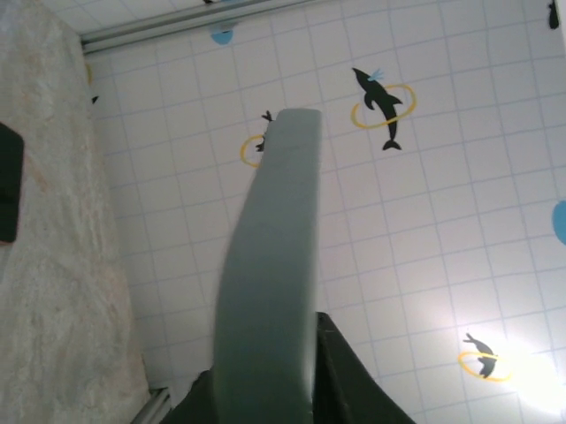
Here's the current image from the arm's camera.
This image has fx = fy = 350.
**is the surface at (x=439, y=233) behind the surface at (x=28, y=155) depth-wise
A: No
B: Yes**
B

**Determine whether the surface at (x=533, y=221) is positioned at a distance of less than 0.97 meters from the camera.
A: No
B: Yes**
B

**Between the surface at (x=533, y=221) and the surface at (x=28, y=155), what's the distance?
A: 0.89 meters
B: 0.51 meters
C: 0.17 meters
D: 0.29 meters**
A

